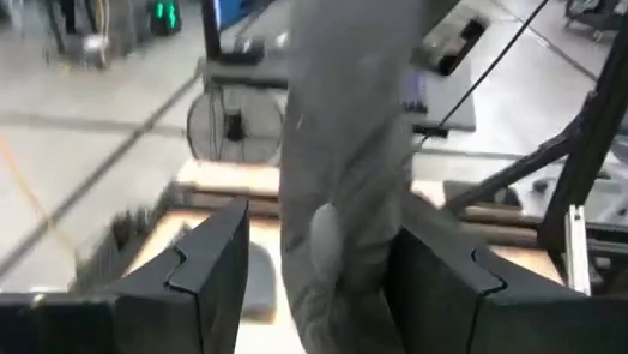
Am I, at my fingertips, closer than 1 cm to the grey cloth at pixel <346, 162>? Return JSON.
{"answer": false}
